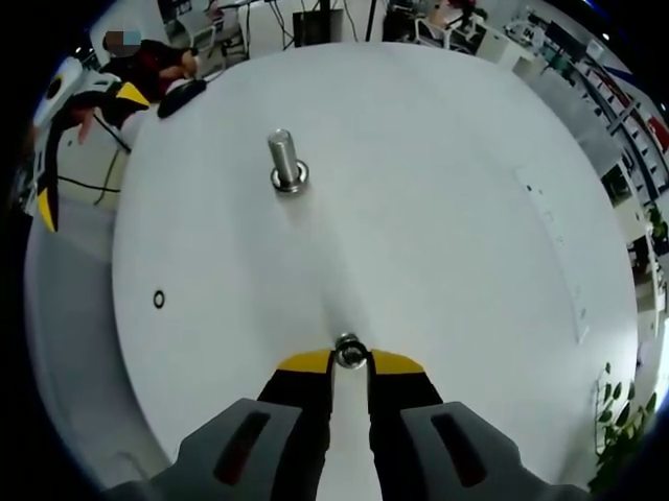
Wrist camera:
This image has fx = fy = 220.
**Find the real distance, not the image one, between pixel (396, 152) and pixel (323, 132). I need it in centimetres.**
8.8

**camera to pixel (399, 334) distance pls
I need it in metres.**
0.172

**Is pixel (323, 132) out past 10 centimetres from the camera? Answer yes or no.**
Yes

